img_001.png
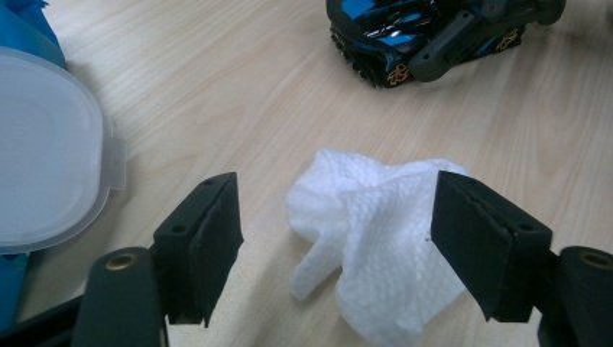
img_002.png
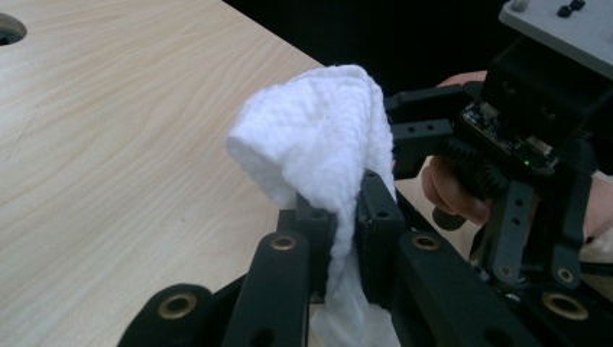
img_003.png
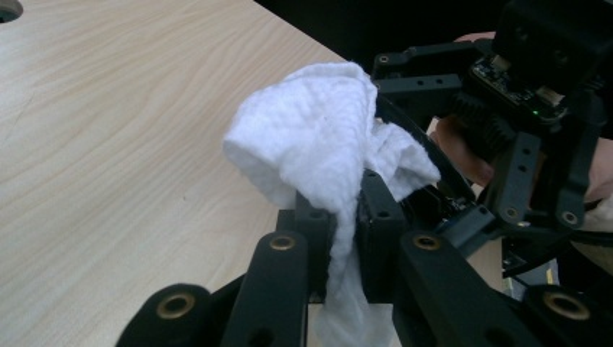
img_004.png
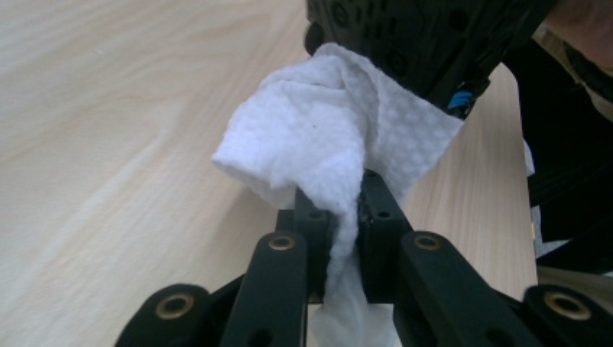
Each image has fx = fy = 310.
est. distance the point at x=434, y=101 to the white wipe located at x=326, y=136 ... 3 cm
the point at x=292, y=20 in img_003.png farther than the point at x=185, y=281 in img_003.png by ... 28 cm
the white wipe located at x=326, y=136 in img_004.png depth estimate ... 9 cm
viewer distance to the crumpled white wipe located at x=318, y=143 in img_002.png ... 9 cm
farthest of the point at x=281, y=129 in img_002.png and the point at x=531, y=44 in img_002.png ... The point at x=531, y=44 in img_002.png
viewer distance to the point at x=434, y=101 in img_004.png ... 8 cm
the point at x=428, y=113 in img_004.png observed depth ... 8 cm
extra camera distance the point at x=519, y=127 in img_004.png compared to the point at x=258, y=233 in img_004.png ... 16 cm
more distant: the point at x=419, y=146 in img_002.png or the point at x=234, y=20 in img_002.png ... The point at x=234, y=20 in img_002.png
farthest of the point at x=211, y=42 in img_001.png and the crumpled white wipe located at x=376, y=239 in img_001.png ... The point at x=211, y=42 in img_001.png
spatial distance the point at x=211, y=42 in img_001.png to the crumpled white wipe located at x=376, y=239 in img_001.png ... 18 cm
